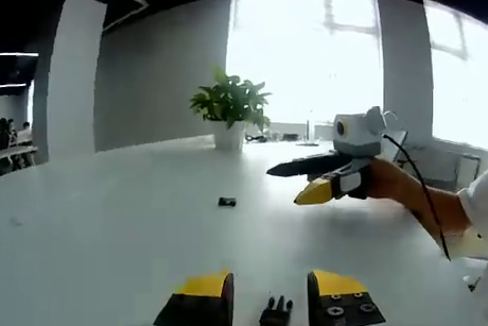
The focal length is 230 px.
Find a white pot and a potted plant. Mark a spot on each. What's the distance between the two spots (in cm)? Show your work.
White pot: pixel (228, 140), depth ≈ 97.1 cm
Potted plant: pixel (233, 103), depth ≈ 93.8 cm
Difference in the image plane ≈ 16.1 cm
Depth difference = 97.1 − 93.8 = 3.3 cm
Total distance = √(difference in the image plane² + depth difference²) = √(16.1² + 3.3²) = 16.4 cm
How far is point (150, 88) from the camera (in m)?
2.59
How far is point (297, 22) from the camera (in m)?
2.14
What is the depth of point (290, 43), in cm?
222.4
